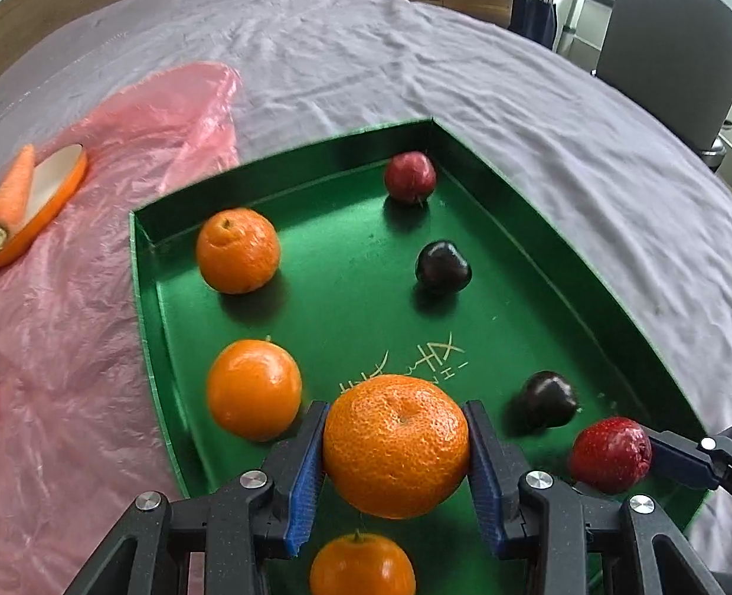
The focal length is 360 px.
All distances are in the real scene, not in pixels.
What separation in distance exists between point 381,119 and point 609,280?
226 mm

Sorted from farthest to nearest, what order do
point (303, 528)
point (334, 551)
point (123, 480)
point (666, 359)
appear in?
point (666, 359), point (123, 480), point (334, 551), point (303, 528)

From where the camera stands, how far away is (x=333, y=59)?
0.386 m

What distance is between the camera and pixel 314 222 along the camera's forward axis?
0.721ft

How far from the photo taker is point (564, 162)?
25.5 cm

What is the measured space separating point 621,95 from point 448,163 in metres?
0.394

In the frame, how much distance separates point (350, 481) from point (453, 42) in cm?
57.5

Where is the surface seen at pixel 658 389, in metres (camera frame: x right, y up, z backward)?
(0.154, -0.047, -0.141)

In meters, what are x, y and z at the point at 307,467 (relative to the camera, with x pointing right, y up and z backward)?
(-0.015, -0.043, -0.084)

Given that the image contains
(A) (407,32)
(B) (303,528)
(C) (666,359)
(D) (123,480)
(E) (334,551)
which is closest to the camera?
(B) (303,528)

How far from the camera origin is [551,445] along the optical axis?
0.146m

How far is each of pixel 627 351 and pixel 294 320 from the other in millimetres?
179

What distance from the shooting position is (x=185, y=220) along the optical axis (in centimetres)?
21.1

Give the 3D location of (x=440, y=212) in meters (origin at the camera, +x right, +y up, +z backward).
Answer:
(0.048, 0.056, -0.228)

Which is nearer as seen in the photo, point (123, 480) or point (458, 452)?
point (458, 452)

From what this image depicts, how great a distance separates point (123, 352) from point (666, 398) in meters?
0.294

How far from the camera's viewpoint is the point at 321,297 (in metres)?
0.190

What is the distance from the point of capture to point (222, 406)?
0.127m

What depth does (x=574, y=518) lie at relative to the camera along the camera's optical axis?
56mm

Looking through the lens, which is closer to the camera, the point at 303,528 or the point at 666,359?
the point at 303,528

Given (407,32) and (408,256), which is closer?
(408,256)

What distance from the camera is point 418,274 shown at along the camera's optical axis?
185 millimetres

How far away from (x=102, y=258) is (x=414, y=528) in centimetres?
24.6
